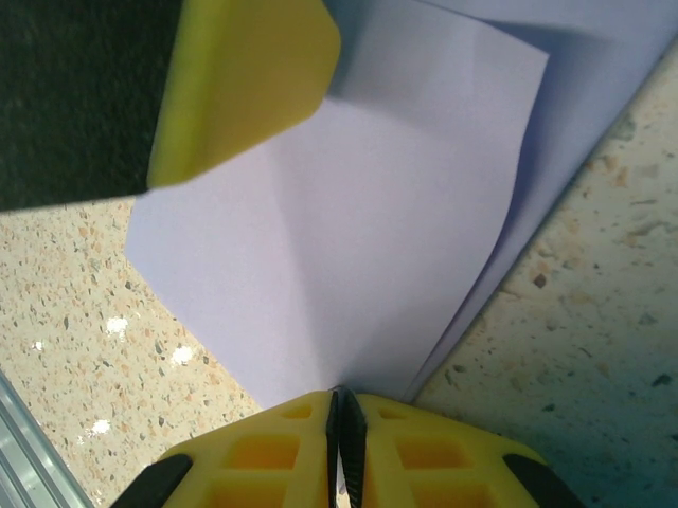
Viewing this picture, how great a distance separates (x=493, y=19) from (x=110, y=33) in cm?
5.7

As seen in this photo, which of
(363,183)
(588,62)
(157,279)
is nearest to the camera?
(588,62)

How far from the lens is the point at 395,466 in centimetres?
6.0

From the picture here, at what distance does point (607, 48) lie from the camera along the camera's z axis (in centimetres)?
6.0

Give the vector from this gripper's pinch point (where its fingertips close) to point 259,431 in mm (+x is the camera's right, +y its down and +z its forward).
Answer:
(-15, -5, -22)

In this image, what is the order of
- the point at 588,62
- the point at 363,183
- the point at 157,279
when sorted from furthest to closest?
1. the point at 157,279
2. the point at 363,183
3. the point at 588,62

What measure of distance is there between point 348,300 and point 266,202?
0.099 feet

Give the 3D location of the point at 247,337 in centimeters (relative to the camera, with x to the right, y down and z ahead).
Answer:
(-2.4, 2.0, 10.7)

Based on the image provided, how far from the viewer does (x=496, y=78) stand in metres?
0.068

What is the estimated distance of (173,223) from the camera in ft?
0.385

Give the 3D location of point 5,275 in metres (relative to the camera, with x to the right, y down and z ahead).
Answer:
(-0.151, 0.008, 0.185)

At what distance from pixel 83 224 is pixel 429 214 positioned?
127 mm

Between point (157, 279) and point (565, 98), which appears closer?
point (565, 98)

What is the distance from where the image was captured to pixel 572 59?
0.063 metres

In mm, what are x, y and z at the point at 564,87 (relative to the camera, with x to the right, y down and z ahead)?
(35, -27, 64)

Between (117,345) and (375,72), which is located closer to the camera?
(375,72)

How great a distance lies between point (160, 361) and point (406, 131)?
0.338 ft

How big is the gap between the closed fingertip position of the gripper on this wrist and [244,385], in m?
0.032

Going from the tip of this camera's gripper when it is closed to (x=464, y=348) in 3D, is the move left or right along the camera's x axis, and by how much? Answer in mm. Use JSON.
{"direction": "right", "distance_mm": 22}

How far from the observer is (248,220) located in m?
0.101

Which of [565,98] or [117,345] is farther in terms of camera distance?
[117,345]

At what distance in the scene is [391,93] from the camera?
0.077 m

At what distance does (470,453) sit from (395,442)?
0.038 feet

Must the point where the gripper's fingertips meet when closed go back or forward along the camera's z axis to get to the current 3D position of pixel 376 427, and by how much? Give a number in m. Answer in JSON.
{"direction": "back", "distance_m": 0.021}

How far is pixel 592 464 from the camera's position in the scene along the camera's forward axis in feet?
0.223

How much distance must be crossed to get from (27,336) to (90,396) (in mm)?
53

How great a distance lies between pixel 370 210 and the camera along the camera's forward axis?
82mm
